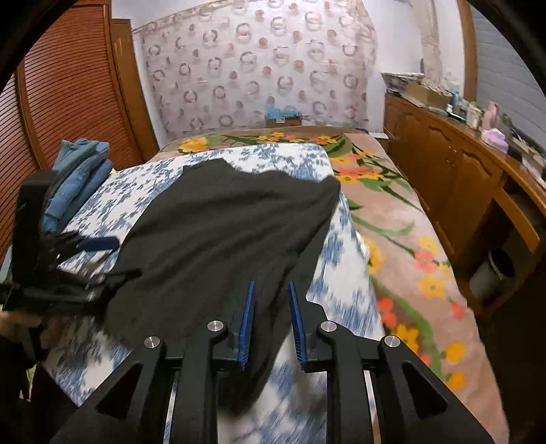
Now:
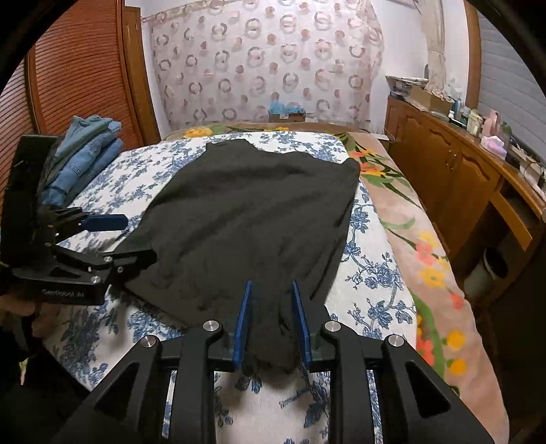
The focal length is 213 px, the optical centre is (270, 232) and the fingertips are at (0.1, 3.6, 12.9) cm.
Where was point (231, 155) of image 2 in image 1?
[207, 177]
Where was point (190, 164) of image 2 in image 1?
[168, 189]
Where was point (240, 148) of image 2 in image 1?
[217, 169]
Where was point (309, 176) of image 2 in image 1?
[283, 198]
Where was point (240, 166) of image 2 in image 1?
[216, 190]
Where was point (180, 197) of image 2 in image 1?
[158, 224]
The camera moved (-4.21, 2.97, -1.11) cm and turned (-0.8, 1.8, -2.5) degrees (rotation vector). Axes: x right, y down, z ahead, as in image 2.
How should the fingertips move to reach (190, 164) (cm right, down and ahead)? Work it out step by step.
In image 1: (168, 189)
Lens distortion: too large to triangulate
Depth ~ 26.9 cm
Right of the camera ~ -11.0 cm
Down from the camera ~ -9.4 cm
From the fingertips = (right, down, depth) - fingertips = (-11.0, -9.4, 26.9) - (0.1, 3.6, 12.9) = (-11.1, -13.0, 14.0) cm
Between the fingers? no
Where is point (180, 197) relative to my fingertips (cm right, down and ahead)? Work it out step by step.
In image 1: (158, 224)
Lens distortion: too large to triangulate
Depth ~ 23.6 cm
Right of the camera ~ -10.8 cm
Down from the camera ~ -4.2 cm
From the fingertips = (right, down, depth) - fingertips = (-10.8, -4.2, 23.6) - (0.1, 3.6, 12.9) = (-10.9, -7.8, 10.7) cm
Between the fingers? no
